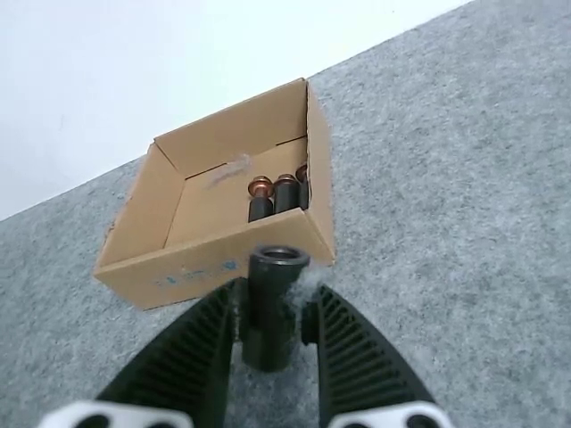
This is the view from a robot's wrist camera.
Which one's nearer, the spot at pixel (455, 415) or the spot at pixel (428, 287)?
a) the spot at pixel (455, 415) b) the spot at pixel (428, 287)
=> a)
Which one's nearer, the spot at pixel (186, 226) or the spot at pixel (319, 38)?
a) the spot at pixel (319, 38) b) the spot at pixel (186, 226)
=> b)
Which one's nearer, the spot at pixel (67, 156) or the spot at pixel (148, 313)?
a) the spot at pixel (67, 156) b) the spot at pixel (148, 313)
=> b)
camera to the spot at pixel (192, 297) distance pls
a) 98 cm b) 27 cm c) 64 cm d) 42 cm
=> b)
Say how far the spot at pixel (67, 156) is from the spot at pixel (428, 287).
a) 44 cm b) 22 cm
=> a)
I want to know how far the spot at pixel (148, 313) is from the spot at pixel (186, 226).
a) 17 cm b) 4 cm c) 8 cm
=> c)
